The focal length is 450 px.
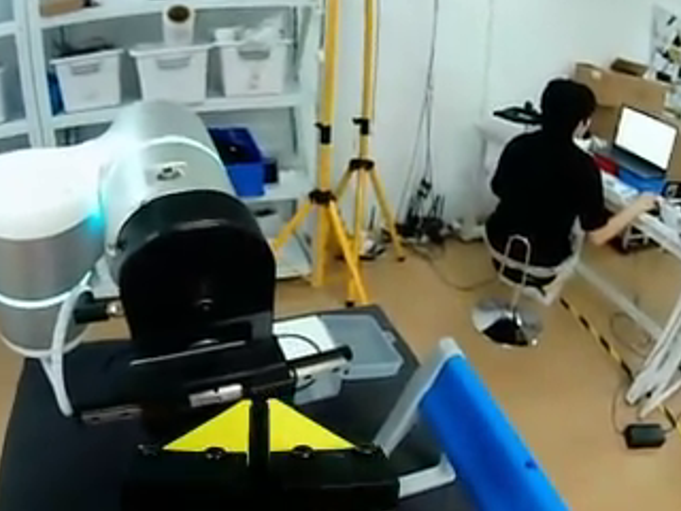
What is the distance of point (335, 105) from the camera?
7.612 ft

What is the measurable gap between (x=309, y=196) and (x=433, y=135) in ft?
3.776

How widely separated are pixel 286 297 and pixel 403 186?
3.482 feet

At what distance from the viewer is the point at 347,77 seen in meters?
2.276

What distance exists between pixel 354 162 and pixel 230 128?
2.235 feet

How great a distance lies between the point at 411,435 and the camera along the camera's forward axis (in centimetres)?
62.8

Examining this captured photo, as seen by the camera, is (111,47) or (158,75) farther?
(111,47)

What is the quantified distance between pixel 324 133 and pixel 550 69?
200.5 centimetres

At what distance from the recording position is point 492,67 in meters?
2.581

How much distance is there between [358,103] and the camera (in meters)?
2.367

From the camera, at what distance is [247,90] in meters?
1.680

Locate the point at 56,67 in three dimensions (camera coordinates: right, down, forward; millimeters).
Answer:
(-1058, -729, 1353)

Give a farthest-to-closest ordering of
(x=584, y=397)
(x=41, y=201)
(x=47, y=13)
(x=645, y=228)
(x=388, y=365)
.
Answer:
1. (x=584, y=397)
2. (x=645, y=228)
3. (x=47, y=13)
4. (x=388, y=365)
5. (x=41, y=201)

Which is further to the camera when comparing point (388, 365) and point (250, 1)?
point (250, 1)

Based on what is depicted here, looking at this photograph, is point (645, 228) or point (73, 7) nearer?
point (73, 7)

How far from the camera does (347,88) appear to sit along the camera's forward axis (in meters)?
2.304

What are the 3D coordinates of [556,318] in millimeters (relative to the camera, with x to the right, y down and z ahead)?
(1152, 330, 2166)

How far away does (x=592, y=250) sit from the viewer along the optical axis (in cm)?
283.3

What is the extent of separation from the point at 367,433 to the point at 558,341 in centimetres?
172.9

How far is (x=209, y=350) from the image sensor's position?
19.5cm

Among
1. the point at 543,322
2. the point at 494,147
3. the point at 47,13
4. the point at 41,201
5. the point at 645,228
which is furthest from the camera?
the point at 494,147

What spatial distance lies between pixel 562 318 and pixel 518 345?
39.4 centimetres

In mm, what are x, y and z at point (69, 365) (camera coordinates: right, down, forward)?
(-466, 199, 666)
